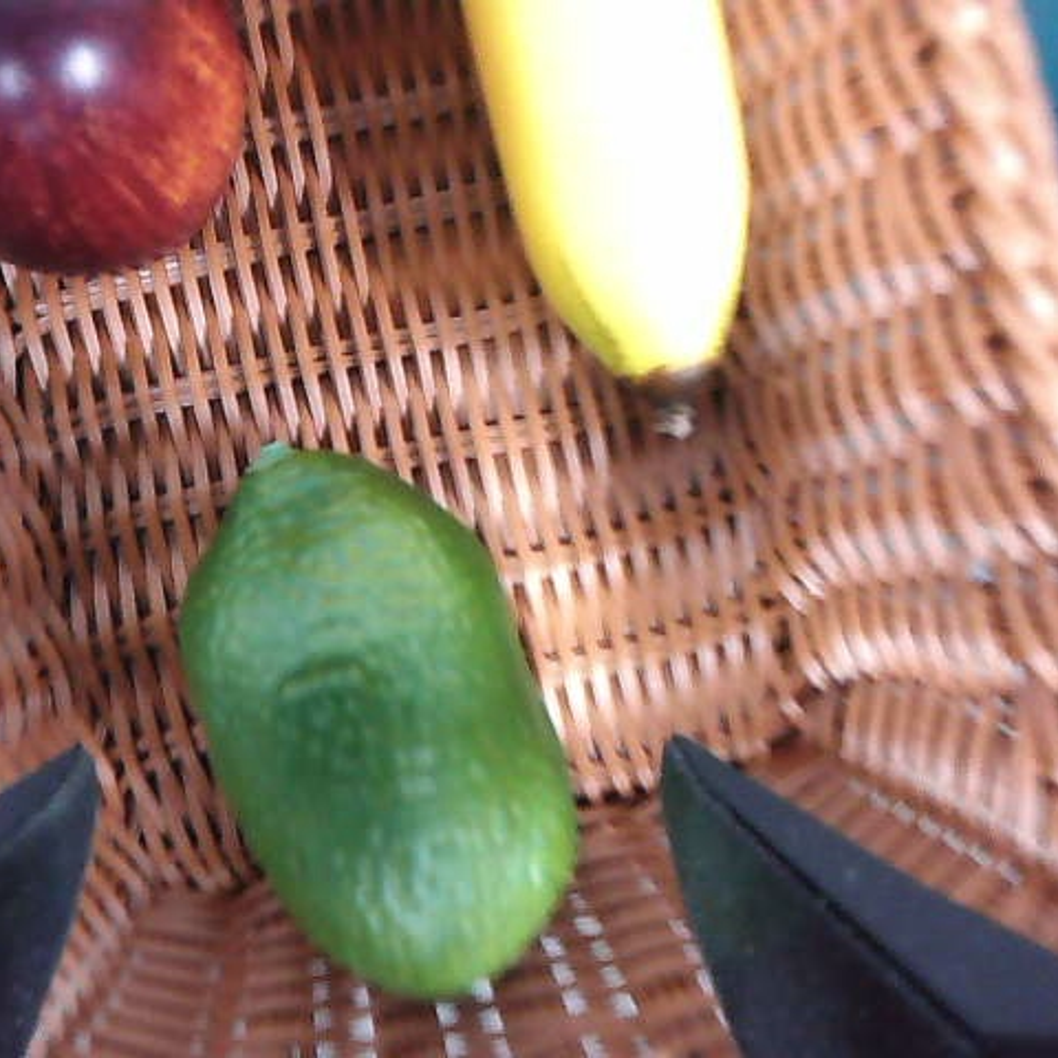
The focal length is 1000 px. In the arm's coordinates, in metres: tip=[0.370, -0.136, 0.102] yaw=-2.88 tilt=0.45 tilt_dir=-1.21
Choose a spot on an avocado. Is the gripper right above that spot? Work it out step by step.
Avocado: at (371, 717)
Going straight down, the gripper lands at: (395, 754)
Gap right in the image ~ -0.003 m
Gap up in the image ~ 0.005 m
Image right, in the arm's axes = (cos(yaw), sin(yaw)) = (cos(-2.88), sin(-2.88)) = (-0.966, -0.259)
Image up, in the arm's axes = (-sin(yaw), cos(yaw)) = (0.259, -0.966)
Move = gap right * image right + gap up * image up = -0.003 * (-0.966, -0.259) + 0.005 * (0.259, -0.966) = (0.004, -0.004) m
New position = tip + move = (0.370, -0.136) + (0.004, -0.004) = (0.374, -0.140) m
Length of the move = sqrt(0.004**2 + (-0.004)**2) = 0.006 m
Lined up (within 0.02 m)? 0.006 < 0.02, so yes
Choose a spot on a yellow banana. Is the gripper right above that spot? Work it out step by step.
Yellow banana: at (620, 166)
Going straight down, the gripper lands at: (395, 754)
Gap right in the image ~ 0.035 m
Gap up in the image ~ 0.087 m
Image right, in the arm's axes = (cos(yaw), sin(yaw)) = (cos(-2.88), sin(-2.88)) = (-0.966, -0.259)
Image up, in the arm's axes = (-sin(yaw), cos(yaw)) = (0.259, -0.966)
Move = gap right * image right + gap up * image up = 0.035 * (-0.966, -0.259) + 0.087 * (0.259, -0.966) = (-0.011, -0.093) m
New position = tip + move = (0.370, -0.136) + (-0.011, -0.093) = (0.359, -0.229) m
Length of the move = sqrt((-0.011)**2 + (-0.093)**2) = 0.094 m
Lined up (within 0.02 m)? 0.094 >= 0.02, so no
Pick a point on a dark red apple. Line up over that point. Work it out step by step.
Dark red apple: at (25, 122)
Going straight down, the gripper lands at: (395, 754)
Gap right in the image ~ -0.051 m
Gap up in the image ~ 0.088 m
Image right, in the arm's axes = (cos(yaw), sin(yaw)) = (cos(-2.88), sin(-2.88)) = (-0.966, -0.259)
Image up, in the arm's axes = (-sin(yaw), cos(yaw)) = (0.259, -0.966)
Move = gap right * image right + gap up * image up = -0.051 * (-0.966, -0.259) + 0.088 * (0.259, -0.966) = (0.072, -0.072) m
New position = tip + move = (0.370, -0.136) + (0.072, -0.072) = (0.442, -0.208) m
Length of the move = sqrt(0.072**2 + (-0.072)**2) = 0.102 m
Lined up before moving (within 0.02 m)? 0.102 >= 0.02, so no
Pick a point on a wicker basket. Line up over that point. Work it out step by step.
Wicker basket: at (895, 554)
Going straight down, the gripper lands at: (395, 754)
Gap right in the image ~ 0.080 m
Gap up in the image ~ 0.028 m
Image right, in the arm's axes = (cos(yaw), sin(yaw)) = (cos(-2.88), sin(-2.88)) = (-0.966, -0.259)
Image up, in the arm's axes = (-sin(yaw), cos(yaw)) = (0.259, -0.966)
Move = gap right * image right + gap up * image up = 0.080 * (-0.966, -0.259) + 0.028 * (0.259, -0.966) = (-0.070, -0.048) m
New position = tip + move = (0.370, -0.136) + (-0.070, -0.048) = (0.300, -0.184) m
Length of the move = sqrt((-0.070)**2 + (-0.048)**2) = 0.085 m
Lined up before moving (within 0.02 m)? 0.085 >= 0.02, so no
